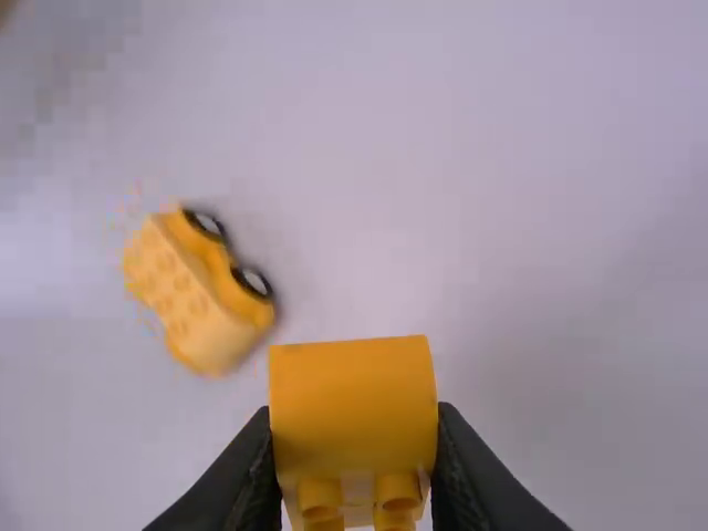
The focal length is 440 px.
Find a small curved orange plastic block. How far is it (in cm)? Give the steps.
Position in the image: (175, 268)
Edges: (159, 317), (231, 258)
Size in the image = √((231 - 159)² + (317 - 258)²) = 93 px
Physical size ≈ 4.8 cm
Distance from the camera = focal length × physical size / size in the image = 440 × 4.8 / 93 = 22.7 cm
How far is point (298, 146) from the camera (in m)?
0.256
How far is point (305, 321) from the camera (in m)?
0.241
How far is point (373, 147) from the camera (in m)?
0.238
